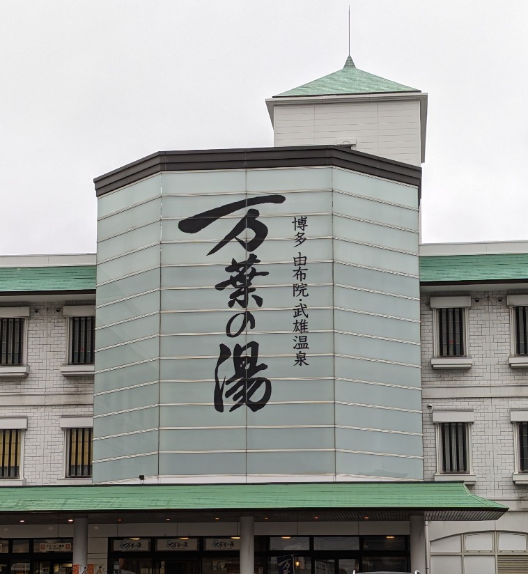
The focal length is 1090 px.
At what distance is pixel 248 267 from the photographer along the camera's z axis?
34.0 metres

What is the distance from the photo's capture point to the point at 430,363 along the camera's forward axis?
36169 millimetres

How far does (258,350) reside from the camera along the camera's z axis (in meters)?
33.4

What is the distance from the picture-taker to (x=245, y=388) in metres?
33.2

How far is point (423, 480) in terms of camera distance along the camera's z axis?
34.5 metres

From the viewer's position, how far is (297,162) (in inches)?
1360

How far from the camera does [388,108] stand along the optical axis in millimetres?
43505

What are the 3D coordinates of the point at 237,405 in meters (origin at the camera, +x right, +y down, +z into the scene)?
(-0.82, 3.59, 33.07)

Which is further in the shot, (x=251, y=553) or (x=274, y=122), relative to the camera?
(x=274, y=122)

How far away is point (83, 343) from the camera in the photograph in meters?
37.5

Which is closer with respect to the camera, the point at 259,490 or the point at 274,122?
the point at 259,490

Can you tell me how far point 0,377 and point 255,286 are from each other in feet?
32.9

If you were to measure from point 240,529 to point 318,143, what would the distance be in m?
17.6

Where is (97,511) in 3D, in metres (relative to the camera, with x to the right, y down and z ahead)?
(-4.64, 6.25, 30.26)

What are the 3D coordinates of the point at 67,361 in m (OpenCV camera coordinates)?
(-6.74, 2.55, 37.37)

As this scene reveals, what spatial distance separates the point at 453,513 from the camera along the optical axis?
31767 millimetres

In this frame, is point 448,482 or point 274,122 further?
point 274,122

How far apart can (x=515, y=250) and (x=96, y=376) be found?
14.9m

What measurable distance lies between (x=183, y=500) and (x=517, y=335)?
13.0m

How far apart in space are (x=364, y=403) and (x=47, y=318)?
467 inches

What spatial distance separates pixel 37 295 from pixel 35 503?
8778 mm
